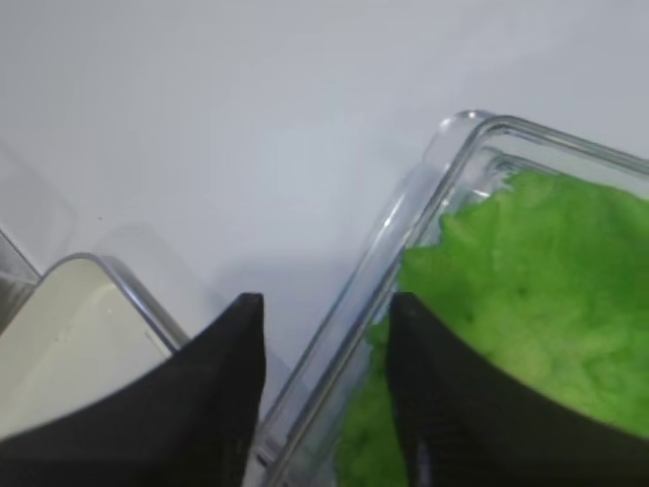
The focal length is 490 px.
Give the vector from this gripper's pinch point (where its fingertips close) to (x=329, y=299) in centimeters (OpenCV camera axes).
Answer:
(0.1, 0.6, 9.6)

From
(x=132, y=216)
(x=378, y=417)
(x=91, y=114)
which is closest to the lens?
(x=378, y=417)

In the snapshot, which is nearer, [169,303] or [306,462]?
[306,462]

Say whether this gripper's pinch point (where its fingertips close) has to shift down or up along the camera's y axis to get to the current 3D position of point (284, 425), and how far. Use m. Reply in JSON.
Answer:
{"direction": "down", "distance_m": 0.057}

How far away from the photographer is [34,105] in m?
0.353

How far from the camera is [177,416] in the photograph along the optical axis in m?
0.065

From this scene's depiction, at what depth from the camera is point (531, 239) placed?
0.140 meters

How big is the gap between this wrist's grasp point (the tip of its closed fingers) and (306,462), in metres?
0.051

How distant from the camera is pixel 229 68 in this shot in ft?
0.939

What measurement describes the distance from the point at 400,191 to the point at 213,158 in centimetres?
10.9

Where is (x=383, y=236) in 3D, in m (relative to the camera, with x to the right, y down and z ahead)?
(0.025, 0.004, 0.217)

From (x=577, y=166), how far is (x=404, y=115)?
0.335ft

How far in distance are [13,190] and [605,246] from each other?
0.349 meters

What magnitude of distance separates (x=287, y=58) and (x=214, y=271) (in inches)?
4.78

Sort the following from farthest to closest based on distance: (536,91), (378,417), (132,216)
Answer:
(132,216)
(536,91)
(378,417)

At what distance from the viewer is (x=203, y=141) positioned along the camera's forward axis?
0.910 ft

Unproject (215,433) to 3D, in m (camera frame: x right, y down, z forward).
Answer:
(-0.017, 0.031, 0.075)

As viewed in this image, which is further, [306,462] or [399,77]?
[399,77]

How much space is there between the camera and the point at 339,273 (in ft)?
0.721

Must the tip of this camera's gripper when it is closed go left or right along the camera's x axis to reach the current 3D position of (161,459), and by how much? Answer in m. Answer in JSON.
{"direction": "left", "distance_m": 0.017}

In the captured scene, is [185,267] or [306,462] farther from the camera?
[185,267]

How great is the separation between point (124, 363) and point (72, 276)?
0.054m

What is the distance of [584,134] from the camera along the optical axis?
0.641 ft

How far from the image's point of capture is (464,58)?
226 mm

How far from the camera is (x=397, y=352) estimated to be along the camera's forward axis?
0.106m

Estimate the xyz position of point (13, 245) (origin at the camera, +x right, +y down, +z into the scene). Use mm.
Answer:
(-200, 11, 318)

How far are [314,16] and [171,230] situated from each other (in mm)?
140
